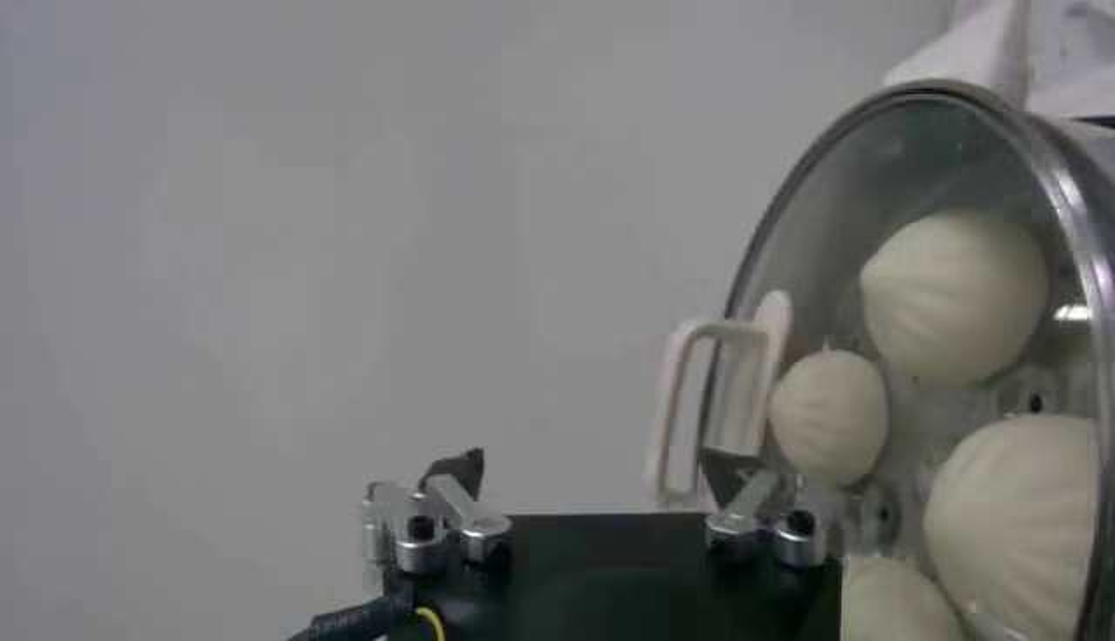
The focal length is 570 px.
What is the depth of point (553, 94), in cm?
55.3
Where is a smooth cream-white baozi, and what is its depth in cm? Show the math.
Location: (955, 296)
Opposite edges: (925, 216), (987, 377)
Apparent size = √((987 − 925)² + (377 − 216)²) = 173 px
Physical size ≈ 7.3 cm
Depth = focal length × physical size ÷ apparent size = 570 × 7.3 ÷ 173 = 24.1 cm
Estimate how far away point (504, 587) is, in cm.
14.1
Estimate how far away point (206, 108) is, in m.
0.54
